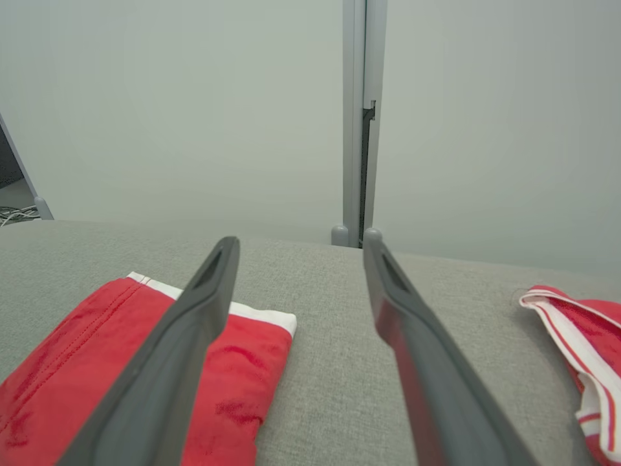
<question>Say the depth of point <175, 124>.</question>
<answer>70.3 centimeters</answer>
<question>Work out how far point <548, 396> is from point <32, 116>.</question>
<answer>119.0 centimeters</answer>
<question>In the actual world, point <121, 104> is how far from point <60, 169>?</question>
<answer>36.1 centimeters</answer>
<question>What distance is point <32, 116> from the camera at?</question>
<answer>82.8 centimeters</answer>
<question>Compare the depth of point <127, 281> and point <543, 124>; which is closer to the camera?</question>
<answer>point <127, 281></answer>
